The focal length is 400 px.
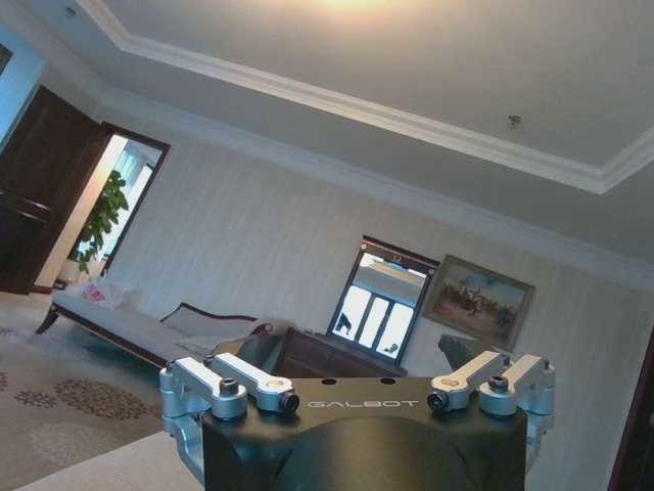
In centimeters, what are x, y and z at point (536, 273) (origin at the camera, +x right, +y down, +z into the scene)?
(206.7, 22.4, 396.8)

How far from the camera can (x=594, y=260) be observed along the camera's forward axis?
392.7cm

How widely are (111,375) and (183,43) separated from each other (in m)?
2.97

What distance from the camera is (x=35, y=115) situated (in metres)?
4.25

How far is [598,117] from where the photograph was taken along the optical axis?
2469 mm

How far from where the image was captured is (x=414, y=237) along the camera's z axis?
416.1 centimetres

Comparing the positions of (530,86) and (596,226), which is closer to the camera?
(530,86)

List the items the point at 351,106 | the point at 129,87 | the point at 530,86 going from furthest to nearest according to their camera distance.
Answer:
the point at 129,87 → the point at 351,106 → the point at 530,86

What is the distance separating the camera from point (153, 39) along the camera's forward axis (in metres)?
3.68

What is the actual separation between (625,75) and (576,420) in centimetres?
307.8

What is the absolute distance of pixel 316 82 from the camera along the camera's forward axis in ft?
10.99

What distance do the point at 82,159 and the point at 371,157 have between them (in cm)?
353.3

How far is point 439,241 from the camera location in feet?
13.52

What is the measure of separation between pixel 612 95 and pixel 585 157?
70.3 centimetres

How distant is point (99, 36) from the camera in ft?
12.27

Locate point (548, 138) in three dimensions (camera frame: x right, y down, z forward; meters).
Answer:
(1.577, -0.806, 2.866)

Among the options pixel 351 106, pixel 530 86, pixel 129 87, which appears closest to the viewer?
pixel 530 86

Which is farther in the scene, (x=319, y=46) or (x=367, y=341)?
(x=367, y=341)

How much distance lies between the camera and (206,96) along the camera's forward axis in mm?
4126

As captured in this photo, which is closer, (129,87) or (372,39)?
(372,39)

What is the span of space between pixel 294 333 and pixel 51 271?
3434mm

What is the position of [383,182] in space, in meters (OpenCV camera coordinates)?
(0.590, -0.729, 4.301)

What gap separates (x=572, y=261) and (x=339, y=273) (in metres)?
2.31
